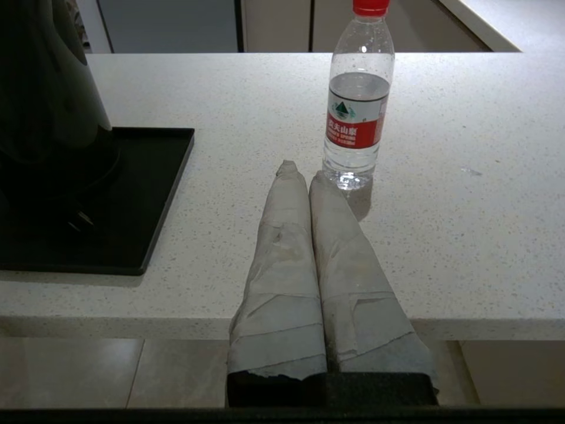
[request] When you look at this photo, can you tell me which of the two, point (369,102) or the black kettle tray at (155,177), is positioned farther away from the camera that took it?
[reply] the black kettle tray at (155,177)
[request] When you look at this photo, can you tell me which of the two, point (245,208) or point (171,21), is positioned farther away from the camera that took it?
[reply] point (171,21)
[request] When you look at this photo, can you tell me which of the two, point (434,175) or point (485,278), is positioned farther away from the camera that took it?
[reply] point (434,175)
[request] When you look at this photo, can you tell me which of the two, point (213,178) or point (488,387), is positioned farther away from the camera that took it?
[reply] point (488,387)
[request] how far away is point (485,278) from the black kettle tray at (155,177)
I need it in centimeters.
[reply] 37.9 cm
